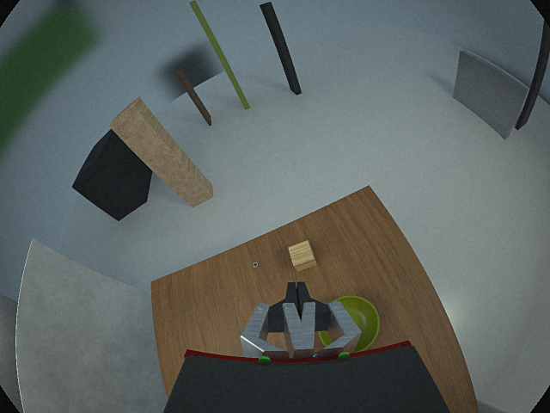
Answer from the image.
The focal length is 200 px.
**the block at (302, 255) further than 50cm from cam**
No

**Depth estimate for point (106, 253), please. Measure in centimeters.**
168.4

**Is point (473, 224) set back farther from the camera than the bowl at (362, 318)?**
Yes

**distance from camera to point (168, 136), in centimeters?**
111.4

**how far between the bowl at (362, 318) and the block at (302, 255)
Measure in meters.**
0.145

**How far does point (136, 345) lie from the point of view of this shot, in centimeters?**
35.6

